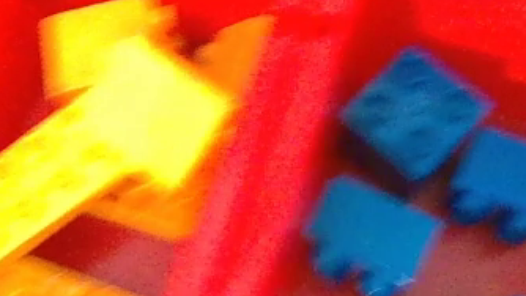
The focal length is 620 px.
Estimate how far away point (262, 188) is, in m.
0.147
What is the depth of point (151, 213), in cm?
20.6
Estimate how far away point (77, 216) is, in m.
0.228
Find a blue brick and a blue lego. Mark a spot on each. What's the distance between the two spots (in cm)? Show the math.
Blue brick: pixel (515, 183), depth ≈ 18.3 cm
Blue lego: pixel (366, 232), depth ≈ 17.0 cm
Offset in the image plane ≈ 5.0 cm
Depth offset = 18.3 − 17.0 = 1.3 cm
Straight-line distance = √(offset in the image plane² + depth offset²) = √(5.0² + 1.3²) = 5.2 cm
